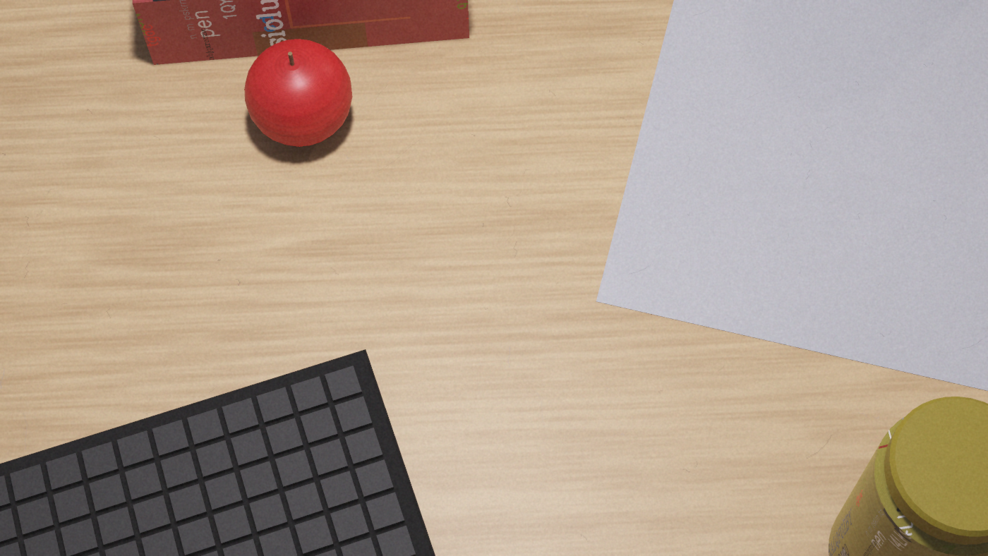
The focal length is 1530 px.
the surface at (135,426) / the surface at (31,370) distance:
3.0 inches
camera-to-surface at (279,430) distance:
31.8 inches
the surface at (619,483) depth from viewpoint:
31.9 inches
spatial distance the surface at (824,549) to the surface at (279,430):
11.5 inches
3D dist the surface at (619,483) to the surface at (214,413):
8.6 inches
